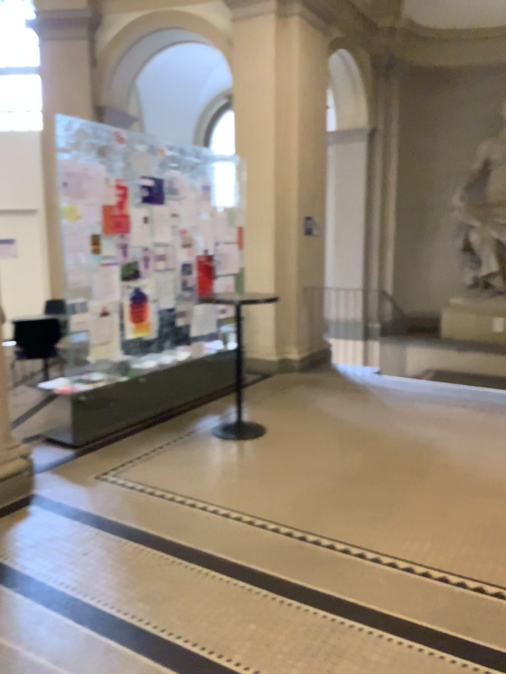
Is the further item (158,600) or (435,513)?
(435,513)

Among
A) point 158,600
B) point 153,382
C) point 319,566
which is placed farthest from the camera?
point 153,382

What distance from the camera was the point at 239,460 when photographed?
13.2 feet

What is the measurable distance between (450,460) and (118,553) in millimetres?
2338

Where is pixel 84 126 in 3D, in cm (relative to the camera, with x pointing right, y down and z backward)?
(-122, -150, -409)

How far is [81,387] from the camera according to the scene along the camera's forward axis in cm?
430

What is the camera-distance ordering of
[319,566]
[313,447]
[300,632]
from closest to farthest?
1. [300,632]
2. [319,566]
3. [313,447]

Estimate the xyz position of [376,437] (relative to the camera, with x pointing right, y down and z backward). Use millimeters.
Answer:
(962, 801, -4453)

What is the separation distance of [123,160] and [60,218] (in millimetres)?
758

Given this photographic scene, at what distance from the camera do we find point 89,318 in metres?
4.24

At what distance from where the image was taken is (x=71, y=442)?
4.22m

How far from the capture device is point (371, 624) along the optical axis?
7.50 ft

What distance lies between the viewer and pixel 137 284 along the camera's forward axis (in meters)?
4.70

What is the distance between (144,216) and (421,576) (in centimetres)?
339

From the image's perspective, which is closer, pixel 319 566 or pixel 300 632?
pixel 300 632

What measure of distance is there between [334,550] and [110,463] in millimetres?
1799

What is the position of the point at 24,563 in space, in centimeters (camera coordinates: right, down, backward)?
(-111, 110, -273)

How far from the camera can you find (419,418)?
15.9ft

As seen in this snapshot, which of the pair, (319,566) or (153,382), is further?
(153,382)

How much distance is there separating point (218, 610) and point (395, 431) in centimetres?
255

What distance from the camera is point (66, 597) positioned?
2.46m

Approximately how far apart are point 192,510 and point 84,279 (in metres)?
1.92

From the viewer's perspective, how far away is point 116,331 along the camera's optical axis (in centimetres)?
456
